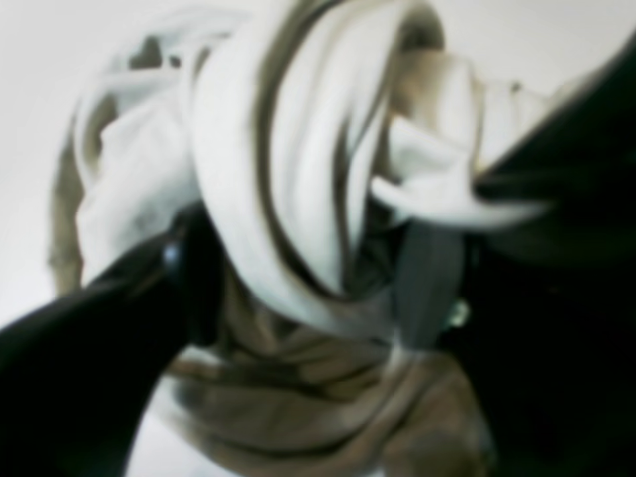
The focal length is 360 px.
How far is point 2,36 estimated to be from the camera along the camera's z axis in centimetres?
14.7

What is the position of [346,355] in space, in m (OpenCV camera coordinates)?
(0.008, 0.034, 0.103)

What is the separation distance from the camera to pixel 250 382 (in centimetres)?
10.4

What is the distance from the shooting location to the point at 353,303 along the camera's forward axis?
95 millimetres

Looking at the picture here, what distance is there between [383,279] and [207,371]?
0.057m

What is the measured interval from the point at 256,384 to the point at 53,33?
162 mm

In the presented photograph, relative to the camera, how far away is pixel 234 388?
0.341 ft

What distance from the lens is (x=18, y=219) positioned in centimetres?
13.2

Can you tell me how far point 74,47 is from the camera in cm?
14.6

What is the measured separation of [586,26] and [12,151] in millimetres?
234

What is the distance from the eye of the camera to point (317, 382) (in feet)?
0.343

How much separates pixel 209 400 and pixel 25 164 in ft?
0.377

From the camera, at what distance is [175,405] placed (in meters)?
0.103

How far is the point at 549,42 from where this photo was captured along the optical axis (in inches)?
5.77

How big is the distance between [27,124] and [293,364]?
0.454 ft

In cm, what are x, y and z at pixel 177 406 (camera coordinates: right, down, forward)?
(-4.0, 4.8, 10.3)

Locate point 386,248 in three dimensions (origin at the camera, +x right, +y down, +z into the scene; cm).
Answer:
(1.8, 0.3, 9.4)
